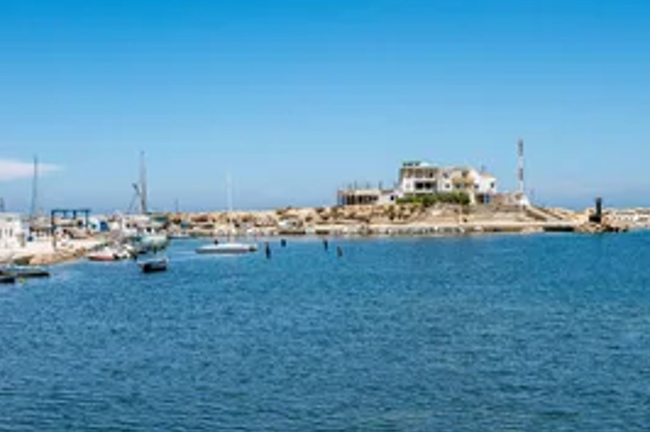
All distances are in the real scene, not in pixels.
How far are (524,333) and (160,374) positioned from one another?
21260mm

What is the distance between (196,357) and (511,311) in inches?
1011

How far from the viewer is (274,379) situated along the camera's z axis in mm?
37721

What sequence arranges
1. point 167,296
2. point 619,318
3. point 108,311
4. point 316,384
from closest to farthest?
point 316,384, point 619,318, point 108,311, point 167,296

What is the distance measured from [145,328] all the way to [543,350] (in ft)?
80.3

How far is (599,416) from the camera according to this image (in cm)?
3031

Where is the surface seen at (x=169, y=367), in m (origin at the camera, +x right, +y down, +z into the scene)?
(-6.91, 6.73, 41.35)

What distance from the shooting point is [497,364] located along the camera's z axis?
40829mm

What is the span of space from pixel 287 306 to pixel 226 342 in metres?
19.5

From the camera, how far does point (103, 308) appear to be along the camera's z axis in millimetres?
68628

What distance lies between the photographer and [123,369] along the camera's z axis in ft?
134

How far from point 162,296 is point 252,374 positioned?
4152 centimetres

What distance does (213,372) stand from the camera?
1564 inches

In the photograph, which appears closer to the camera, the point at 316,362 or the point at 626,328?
the point at 316,362

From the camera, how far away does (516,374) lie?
38.2m

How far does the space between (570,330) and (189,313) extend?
2680cm

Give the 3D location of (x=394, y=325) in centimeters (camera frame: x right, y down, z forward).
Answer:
(418, 661, 5598)

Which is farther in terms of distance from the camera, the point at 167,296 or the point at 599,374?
the point at 167,296

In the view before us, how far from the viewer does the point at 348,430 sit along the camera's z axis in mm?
28936

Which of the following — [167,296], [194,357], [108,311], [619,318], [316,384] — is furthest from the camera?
[167,296]

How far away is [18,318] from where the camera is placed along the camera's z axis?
61.8m

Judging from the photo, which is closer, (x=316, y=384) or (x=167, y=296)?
(x=316, y=384)

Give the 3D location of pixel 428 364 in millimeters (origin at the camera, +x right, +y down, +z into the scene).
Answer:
(4591, 6591, 41278)
